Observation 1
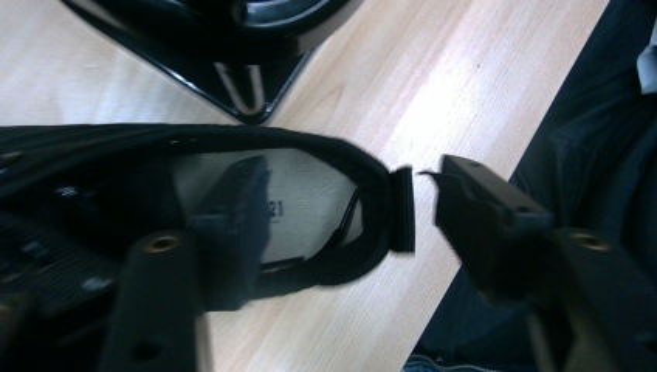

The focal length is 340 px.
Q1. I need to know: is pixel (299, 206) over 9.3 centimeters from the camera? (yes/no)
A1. yes

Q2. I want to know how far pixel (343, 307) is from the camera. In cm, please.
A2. approximately 20.6 centimeters

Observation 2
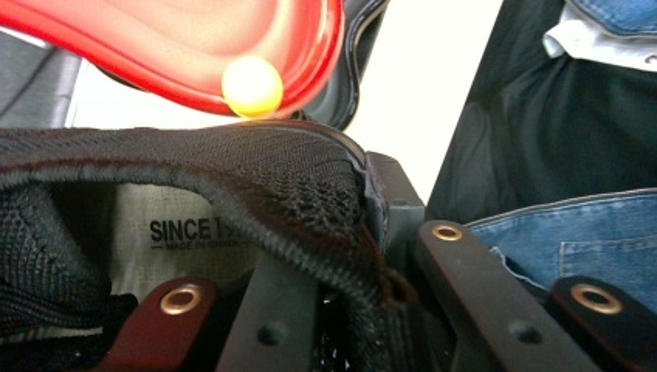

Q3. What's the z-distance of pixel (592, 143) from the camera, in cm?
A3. approximately 43.6 centimeters

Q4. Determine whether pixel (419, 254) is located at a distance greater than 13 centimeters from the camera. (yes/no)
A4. no

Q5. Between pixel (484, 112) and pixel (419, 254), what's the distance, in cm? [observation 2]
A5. approximately 57.2 centimeters

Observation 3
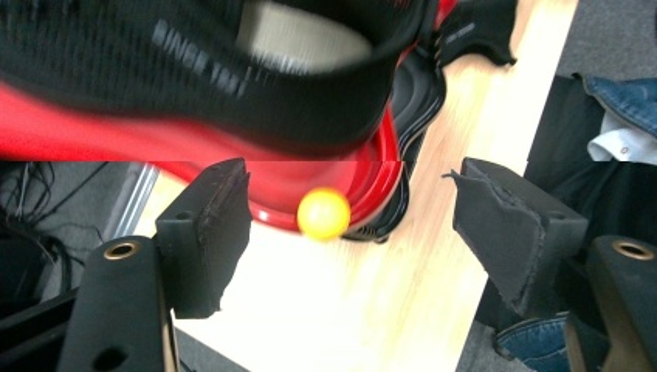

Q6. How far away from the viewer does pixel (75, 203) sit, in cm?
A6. approximately 201.0 centimeters

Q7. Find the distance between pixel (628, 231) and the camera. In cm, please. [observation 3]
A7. approximately 44.4 centimeters

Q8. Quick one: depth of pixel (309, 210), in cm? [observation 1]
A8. approximately 20.3 centimeters

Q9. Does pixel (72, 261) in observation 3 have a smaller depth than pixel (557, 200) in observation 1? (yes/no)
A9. no

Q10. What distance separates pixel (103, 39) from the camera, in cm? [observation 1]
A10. approximately 19.4 centimeters

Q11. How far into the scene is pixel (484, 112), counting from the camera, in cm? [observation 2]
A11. approximately 57.5 centimeters

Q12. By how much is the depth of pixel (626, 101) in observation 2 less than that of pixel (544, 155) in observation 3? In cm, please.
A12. 16.7 centimeters

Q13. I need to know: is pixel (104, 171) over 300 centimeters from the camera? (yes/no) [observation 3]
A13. no

